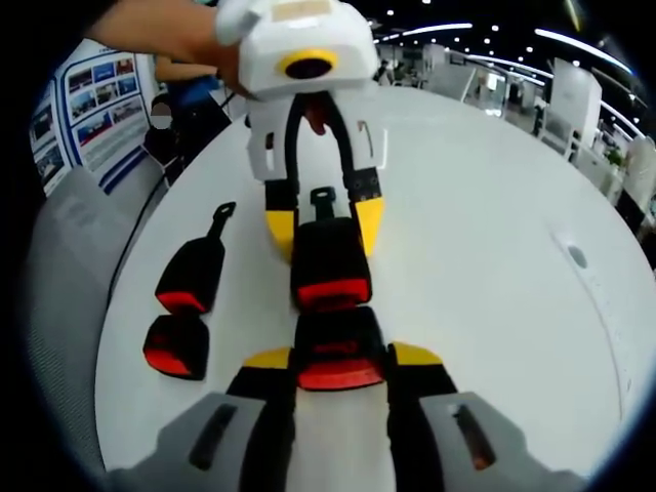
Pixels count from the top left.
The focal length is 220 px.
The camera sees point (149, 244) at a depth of 0.224 metres.
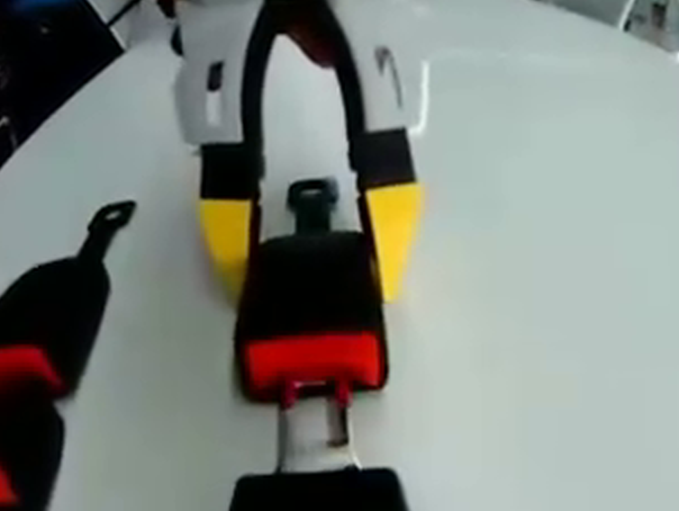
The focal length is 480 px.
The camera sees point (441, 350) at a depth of 0.177 metres.
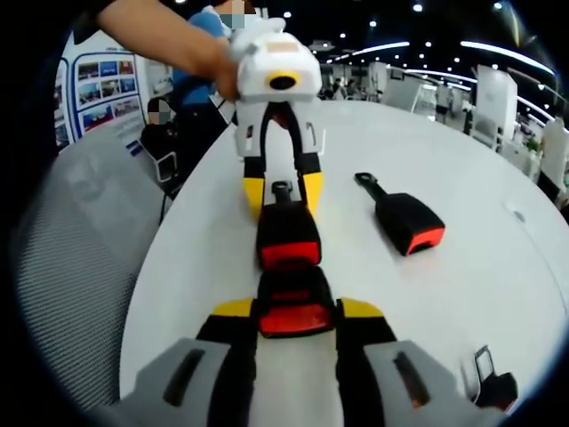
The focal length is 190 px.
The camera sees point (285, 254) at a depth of 0.138 metres.
